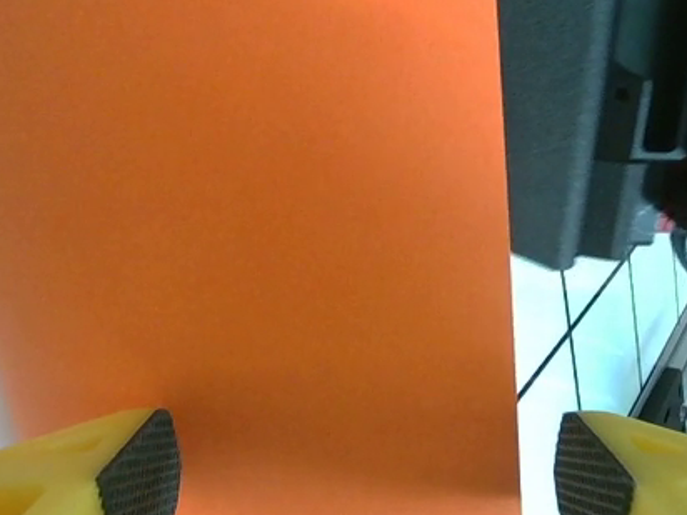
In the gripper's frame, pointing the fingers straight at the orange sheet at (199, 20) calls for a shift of 2 centimetres to the left and 6 centimetres up.
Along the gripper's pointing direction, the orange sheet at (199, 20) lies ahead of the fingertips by 1 centimetre.
